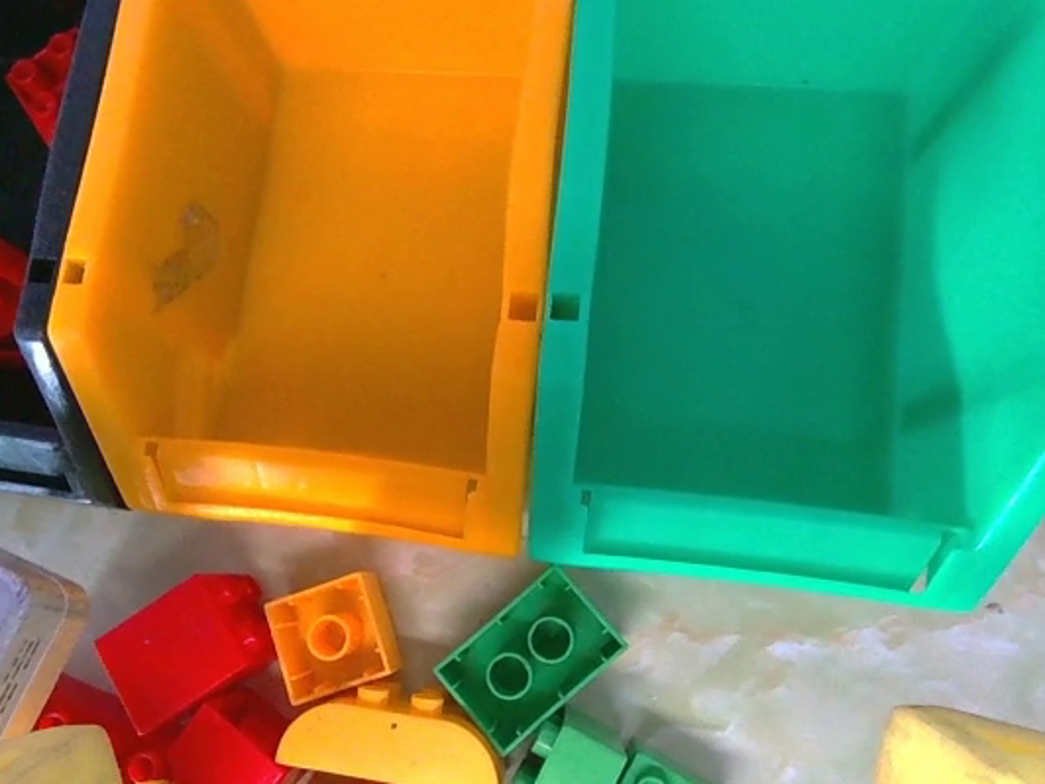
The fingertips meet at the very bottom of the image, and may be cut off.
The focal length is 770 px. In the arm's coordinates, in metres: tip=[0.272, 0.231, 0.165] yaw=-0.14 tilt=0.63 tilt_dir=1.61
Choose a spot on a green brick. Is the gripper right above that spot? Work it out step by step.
Green brick: pixel (550, 641)
Spot straight below the gripper: (555, 662)
Error right in the image ≈ -0.002 m
Error up in the image ≈ 0.006 m
Image right, in the arm's axes = (cos(yaw), sin(yaw)) = (cos(-0.14), sin(-0.14)) = (0.990, -0.140)
Image up, in the arm's axes = (-sin(yaw), cos(yaw)) = (0.140, 0.990)
Move = error right × image right + error up × image up = -0.002 × (0.990, -0.140) + 0.006 × (0.140, 0.990) = (-0.001, 0.006) m
Target = tip + move = (0.272, 0.231) + (-0.001, 0.006) = (0.271, 0.237) m
Distance to move = √((-0.001)² + 0.006²) = 0.006 m
Lined up (within 0.02 m)? 0.006 < 0.02, so yes
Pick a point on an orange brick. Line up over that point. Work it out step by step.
Orange brick: pixel (332, 635)
Spot straight below the gripper: (555, 662)
Error right in the image ≈ -0.068 m
Error up in the image ≈ 0.009 m
Image right, in the arm's axes = (cos(yaw), sin(yaw)) = (cos(-0.14), sin(-0.14)) = (0.990, -0.140)
Image up, in the arm's axes = (-sin(yaw), cos(yaw)) = (0.140, 0.990)
Move = error right × image right + error up × image up = -0.068 × (0.990, -0.140) + 0.009 × (0.140, 0.990) = (-0.066, 0.018) m
Target = tip + move = (0.272, 0.231) + (-0.066, 0.018) = (0.206, 0.249) m
Distance to move = √((-0.066)² + 0.018²) = 0.068 m
Lined up before the move (within 0.02 m)? 0.068 ≥ 0.02, so no
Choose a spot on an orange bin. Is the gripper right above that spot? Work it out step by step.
Orange bin: pixel (293, 327)
Spot straight below the gripper: (555, 662)
Error right in the image ≈ -0.086 m
Error up in the image ≈ 0.112 m
Image right, in the arm's axes = (cos(yaw), sin(yaw)) = (cos(-0.14), sin(-0.14)) = (0.990, -0.140)
Image up, in the arm's axes = (-sin(yaw), cos(yaw)) = (0.140, 0.990)
Move = error right × image right + error up × image up = -0.086 × (0.990, -0.140) + 0.112 × (0.140, 0.990) = (-0.069, 0.123) m
Target = tip + move = (0.272, 0.231) + (-0.069, 0.123) = (0.203, 0.354) m
Distance to move = √((-0.069)² + 0.123²) = 0.141 m
Lined up (within 0.02 m)? 0.141 ≥ 0.02, so no
